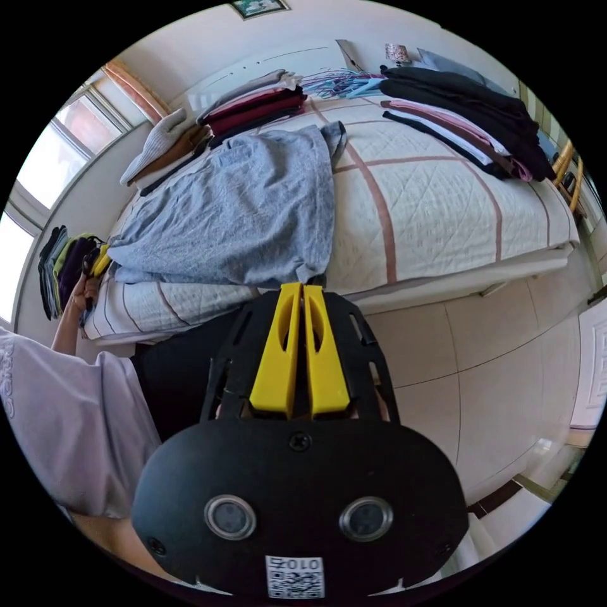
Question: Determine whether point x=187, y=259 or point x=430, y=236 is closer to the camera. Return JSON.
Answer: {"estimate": "point x=430, y=236"}

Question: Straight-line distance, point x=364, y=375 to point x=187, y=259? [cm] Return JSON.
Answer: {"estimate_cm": 25.3}

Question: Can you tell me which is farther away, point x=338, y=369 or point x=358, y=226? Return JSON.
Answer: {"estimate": "point x=358, y=226"}

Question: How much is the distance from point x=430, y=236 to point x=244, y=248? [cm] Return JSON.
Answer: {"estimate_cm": 21.6}

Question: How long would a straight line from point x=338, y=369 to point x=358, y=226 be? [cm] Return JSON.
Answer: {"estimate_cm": 16.1}

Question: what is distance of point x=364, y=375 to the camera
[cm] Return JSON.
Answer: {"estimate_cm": 6.8}

